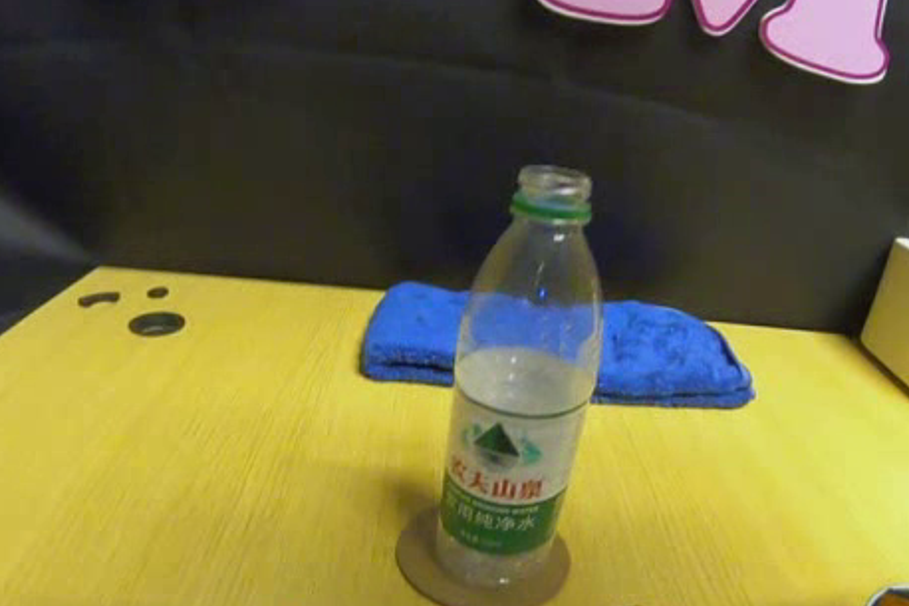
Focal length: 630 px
Prompt: Let's figure out how wide the bottle is. (in centimetres) Round it.
Response: 6 cm

Prompt: Now determine: the brown round coaster or the bottle, which is farther from the camera?
Response: The brown round coaster

